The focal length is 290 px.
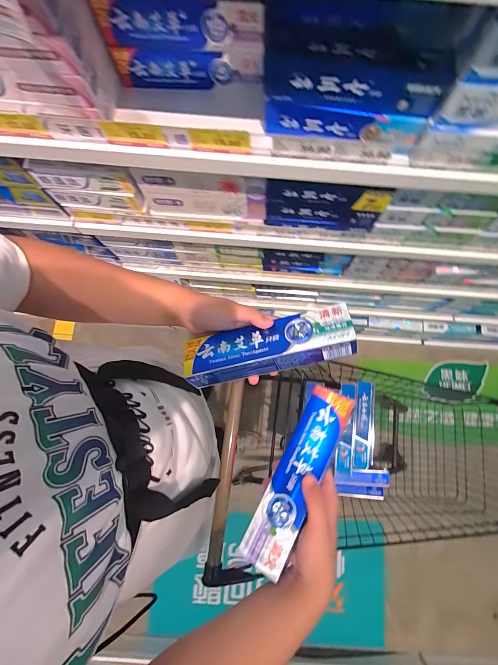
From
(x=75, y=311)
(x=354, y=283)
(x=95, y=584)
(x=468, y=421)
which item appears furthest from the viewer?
(x=468, y=421)

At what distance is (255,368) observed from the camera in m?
0.373

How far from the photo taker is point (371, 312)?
1.109 metres

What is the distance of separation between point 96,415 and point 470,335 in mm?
1430

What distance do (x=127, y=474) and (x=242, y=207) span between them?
1.717 feet

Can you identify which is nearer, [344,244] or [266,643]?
[266,643]

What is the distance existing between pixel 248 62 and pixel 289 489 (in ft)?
1.972

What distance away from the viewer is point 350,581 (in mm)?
1338

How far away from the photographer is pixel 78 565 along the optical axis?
21.6 cm

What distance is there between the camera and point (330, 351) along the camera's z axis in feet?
1.134

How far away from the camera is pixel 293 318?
370 mm

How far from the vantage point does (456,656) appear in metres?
1.048

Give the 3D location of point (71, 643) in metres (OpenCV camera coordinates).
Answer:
(-0.118, 0.211, 0.196)

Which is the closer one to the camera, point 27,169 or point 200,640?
point 200,640

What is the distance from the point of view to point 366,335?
129.0 cm

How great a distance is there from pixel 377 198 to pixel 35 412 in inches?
22.99

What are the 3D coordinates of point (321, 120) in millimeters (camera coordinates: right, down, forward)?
(111, -309, 427)

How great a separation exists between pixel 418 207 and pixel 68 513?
2.266ft

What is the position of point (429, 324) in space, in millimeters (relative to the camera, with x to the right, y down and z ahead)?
(760, -35, 1133)

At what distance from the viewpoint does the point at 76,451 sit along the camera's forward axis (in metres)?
0.264

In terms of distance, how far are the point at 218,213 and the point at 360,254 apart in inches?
13.75

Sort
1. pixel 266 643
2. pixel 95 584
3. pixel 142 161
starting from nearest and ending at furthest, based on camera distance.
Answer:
pixel 95 584 → pixel 266 643 → pixel 142 161

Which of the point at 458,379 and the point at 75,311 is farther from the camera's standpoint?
the point at 458,379
